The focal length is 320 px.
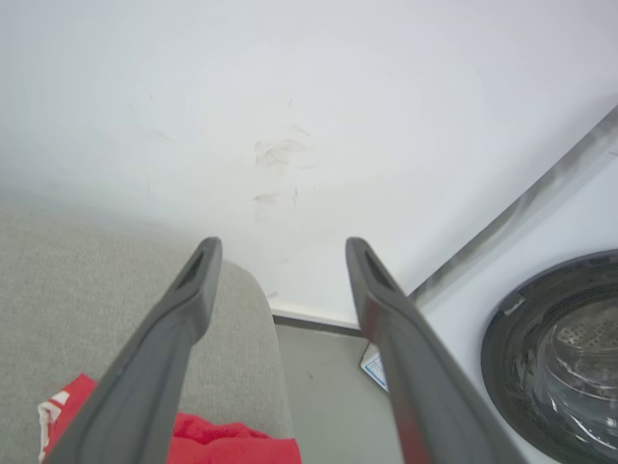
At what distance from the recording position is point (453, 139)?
612 mm

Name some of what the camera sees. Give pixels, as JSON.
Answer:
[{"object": "white washing machine", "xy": [577, 212]}, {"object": "round glass door", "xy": [609, 360]}]

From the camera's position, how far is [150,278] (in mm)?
351

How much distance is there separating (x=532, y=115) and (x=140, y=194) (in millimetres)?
736

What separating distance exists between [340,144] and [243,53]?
221mm

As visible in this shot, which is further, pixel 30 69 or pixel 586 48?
pixel 586 48

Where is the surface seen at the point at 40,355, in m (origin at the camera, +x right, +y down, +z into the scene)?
(-0.219, 0.101, 0.234)

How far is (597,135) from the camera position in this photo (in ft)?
2.099

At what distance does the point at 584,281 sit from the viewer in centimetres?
66.4

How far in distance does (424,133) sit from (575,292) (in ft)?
1.513

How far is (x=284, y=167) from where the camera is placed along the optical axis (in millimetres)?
575

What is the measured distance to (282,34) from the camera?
0.436m

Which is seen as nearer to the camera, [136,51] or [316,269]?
[136,51]

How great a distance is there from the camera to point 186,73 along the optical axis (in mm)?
438

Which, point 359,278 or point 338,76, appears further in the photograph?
point 338,76

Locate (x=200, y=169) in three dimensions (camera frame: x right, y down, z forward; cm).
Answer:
(-19.1, -11.1, 53.9)

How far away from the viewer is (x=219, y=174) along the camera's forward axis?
554 millimetres

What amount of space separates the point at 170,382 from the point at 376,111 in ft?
1.810
